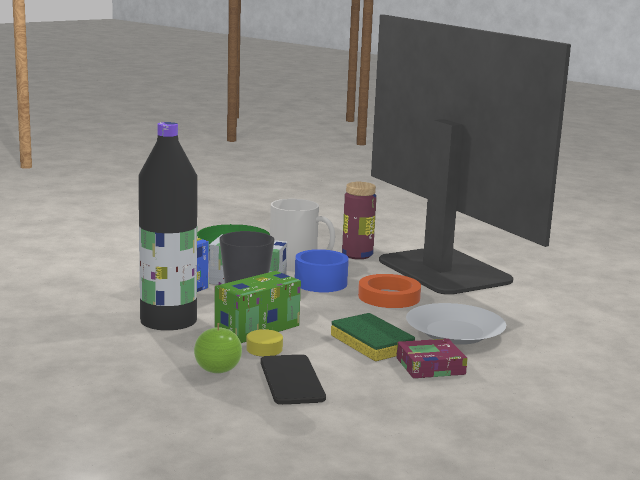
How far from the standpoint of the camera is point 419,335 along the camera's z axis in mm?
1560

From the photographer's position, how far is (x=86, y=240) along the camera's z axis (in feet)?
6.435

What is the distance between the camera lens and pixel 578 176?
2.672 meters

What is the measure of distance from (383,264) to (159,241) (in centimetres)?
53.3

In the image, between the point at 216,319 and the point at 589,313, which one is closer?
the point at 216,319

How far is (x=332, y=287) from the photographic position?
5.682 feet

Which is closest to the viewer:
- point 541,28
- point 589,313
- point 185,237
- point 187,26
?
point 185,237

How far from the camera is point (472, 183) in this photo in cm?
175.7

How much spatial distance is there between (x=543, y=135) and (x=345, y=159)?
1.208 meters

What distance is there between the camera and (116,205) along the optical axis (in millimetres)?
2215

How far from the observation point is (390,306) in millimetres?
1669

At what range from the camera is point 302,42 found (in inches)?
218.83

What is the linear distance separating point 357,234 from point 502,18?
10.130 ft

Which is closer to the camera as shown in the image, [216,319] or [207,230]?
[216,319]

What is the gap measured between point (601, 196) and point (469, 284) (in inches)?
33.09

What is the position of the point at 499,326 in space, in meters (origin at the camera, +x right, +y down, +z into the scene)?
(0.279, 0.134, 1.564)

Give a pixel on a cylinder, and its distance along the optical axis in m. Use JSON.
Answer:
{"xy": [264, 342], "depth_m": 1.454}

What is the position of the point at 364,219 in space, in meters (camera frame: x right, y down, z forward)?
(0.083, -0.038, 1.885)

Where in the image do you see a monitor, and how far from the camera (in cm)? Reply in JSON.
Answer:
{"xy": [467, 138], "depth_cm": 175.5}
